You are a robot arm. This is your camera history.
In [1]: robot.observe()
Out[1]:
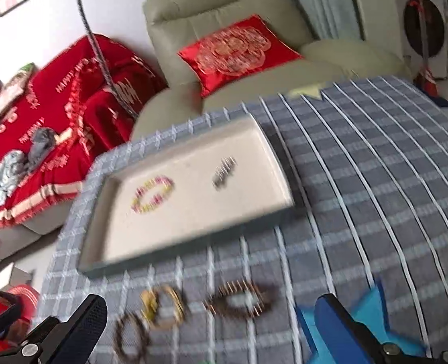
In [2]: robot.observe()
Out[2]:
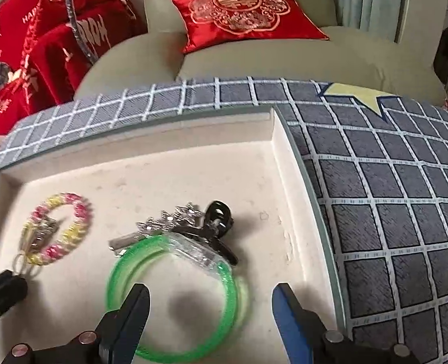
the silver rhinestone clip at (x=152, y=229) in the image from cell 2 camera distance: 15.1 centimeters
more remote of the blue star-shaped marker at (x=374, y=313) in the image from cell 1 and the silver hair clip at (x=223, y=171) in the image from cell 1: the silver hair clip
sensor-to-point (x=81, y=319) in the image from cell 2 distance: 12.0 centimeters
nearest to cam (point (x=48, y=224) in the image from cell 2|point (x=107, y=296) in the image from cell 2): point (x=107, y=296) in the image from cell 2
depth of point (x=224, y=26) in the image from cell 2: 59.6 centimeters
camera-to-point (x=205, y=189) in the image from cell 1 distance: 34.1 centimeters
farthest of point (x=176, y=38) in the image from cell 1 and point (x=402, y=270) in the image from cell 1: point (x=176, y=38) in the image from cell 1
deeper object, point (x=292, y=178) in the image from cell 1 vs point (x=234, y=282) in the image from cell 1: point (x=292, y=178) in the image from cell 1
